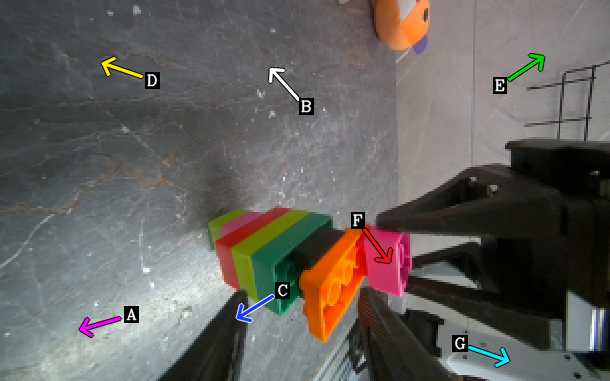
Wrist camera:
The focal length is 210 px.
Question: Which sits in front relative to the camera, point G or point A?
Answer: Should be point A.

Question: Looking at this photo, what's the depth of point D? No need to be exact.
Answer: 5 inches from the camera.

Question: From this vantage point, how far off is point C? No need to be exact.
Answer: Somewhere near 3 inches.

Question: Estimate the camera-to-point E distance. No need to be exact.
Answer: 19 inches or so.

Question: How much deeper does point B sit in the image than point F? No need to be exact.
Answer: 5 inches farther.

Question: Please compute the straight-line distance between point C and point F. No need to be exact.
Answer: Just about 3 inches.

